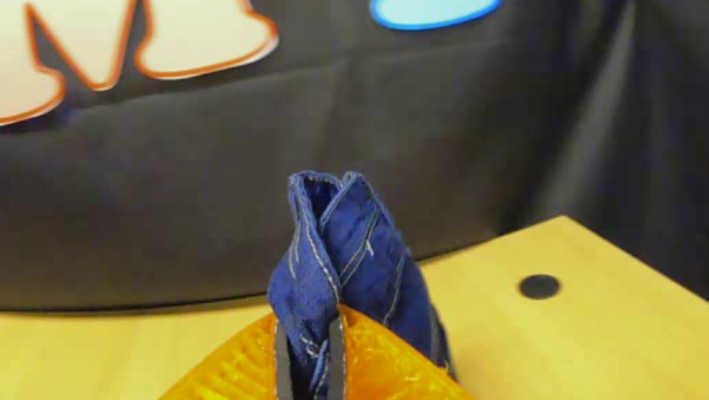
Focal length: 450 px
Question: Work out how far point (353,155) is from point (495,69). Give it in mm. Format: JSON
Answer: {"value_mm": 242}

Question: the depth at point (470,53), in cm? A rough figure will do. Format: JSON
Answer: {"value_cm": 55}

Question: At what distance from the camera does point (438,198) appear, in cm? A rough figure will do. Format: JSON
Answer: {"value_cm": 65}

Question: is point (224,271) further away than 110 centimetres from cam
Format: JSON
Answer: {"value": false}

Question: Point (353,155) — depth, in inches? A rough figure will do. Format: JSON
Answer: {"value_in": 23}

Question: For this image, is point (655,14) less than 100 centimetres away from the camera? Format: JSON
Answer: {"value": true}

